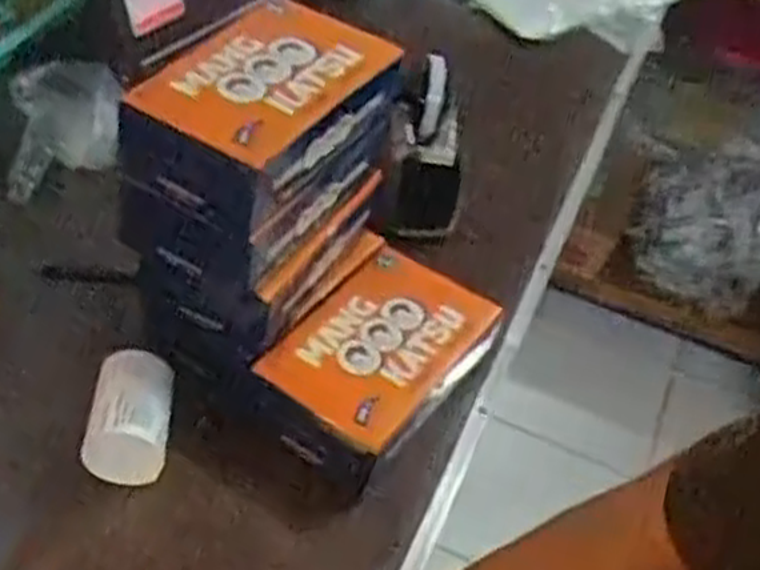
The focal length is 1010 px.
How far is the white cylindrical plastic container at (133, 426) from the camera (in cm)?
72.0
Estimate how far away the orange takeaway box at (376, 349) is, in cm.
74.1
